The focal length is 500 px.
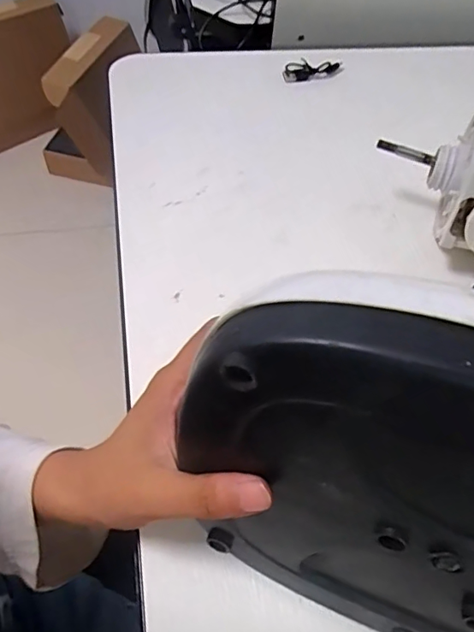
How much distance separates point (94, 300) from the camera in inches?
51.40

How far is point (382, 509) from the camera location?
183mm

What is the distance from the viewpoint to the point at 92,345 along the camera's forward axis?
1.295m

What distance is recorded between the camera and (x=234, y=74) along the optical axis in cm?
54.3

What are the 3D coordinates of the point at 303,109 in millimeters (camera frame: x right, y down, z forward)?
(68, -213, 519)

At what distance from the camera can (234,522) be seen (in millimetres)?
238

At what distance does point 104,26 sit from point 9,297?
2.382 feet

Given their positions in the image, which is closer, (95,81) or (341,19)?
(341,19)

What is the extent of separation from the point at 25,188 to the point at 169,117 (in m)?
1.152

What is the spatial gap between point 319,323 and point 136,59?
1.680 feet

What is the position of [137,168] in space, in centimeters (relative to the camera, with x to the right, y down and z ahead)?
(-8.8, -13.1, 44.5)

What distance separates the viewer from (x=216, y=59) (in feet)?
1.854

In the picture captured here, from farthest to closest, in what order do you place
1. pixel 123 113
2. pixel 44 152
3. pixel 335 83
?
pixel 44 152 > pixel 335 83 > pixel 123 113

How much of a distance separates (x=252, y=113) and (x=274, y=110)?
23 mm

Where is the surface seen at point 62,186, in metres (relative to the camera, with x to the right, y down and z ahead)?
(-0.512, -0.381, 1.478)

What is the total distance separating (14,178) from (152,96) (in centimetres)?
112.8

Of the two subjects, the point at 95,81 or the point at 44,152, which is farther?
the point at 44,152

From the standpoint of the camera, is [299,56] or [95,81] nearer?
[299,56]

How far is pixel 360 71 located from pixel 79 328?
0.964 meters

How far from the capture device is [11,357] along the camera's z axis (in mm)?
1254

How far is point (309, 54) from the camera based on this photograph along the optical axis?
0.567m

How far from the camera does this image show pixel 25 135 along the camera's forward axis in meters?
1.427

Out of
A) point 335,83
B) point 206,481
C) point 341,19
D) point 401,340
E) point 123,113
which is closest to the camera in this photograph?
point 401,340
